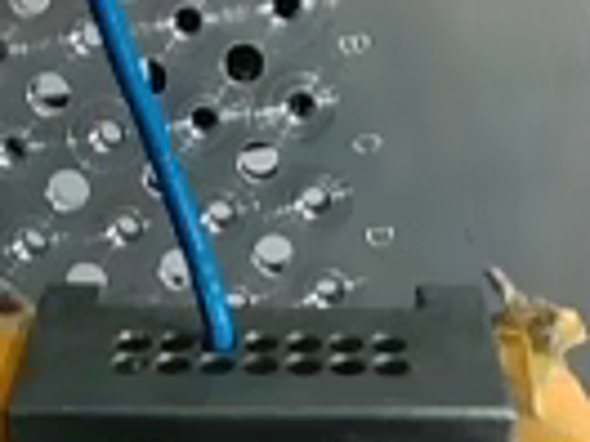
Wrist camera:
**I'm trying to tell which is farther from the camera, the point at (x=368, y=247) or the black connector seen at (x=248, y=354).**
point at (x=368, y=247)

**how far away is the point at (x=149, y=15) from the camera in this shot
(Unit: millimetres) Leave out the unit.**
268

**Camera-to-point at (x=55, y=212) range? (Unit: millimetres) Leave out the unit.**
277

